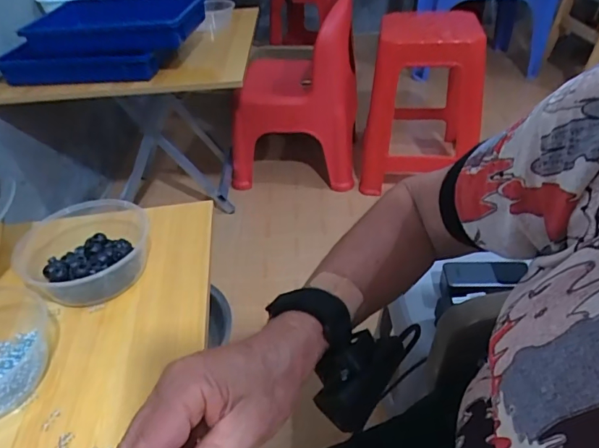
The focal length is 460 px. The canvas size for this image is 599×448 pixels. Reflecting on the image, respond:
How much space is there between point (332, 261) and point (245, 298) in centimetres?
81.3

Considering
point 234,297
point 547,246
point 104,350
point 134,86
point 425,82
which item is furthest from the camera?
point 425,82

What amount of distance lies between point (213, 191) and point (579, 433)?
50.00 inches

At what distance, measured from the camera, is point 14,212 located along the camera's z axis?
115.2cm

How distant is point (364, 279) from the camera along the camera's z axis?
0.337 m

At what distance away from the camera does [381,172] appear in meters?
1.442

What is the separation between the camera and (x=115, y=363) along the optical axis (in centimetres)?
44.6

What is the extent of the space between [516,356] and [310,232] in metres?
1.149

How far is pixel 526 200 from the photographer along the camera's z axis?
0.283 metres

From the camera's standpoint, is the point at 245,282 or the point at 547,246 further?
the point at 245,282

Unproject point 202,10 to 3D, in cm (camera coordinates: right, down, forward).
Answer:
(-22.6, -49.7, 106.6)

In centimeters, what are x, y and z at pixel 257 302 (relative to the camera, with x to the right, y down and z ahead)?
(-10.4, 19.6, 114.1)

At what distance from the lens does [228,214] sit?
1.421 m

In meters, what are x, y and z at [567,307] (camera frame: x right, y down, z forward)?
(0.143, 0.045, 0.245)

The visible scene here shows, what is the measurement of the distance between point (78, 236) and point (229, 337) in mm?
522

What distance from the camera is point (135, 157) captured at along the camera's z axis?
150.3 centimetres

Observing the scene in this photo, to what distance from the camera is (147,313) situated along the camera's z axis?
0.499 metres

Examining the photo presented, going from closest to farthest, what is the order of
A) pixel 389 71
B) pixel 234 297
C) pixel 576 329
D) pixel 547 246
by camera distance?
pixel 576 329
pixel 547 246
pixel 234 297
pixel 389 71

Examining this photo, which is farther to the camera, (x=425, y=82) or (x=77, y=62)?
(x=425, y=82)

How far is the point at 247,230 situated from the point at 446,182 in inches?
40.21

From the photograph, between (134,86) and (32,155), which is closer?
(134,86)

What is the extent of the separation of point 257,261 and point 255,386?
1012mm

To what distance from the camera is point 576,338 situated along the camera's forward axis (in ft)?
0.764
